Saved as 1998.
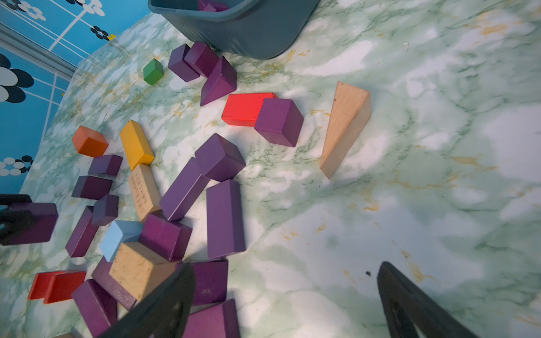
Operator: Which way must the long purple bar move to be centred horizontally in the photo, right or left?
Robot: right
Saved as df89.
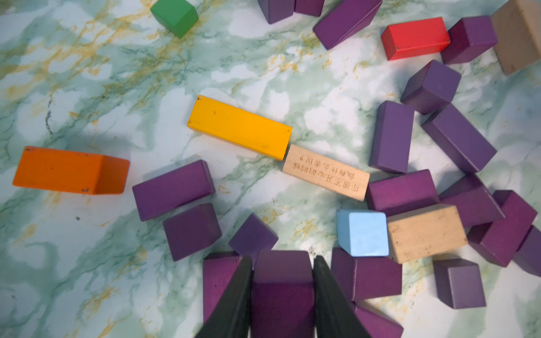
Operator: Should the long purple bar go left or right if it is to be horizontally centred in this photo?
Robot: left
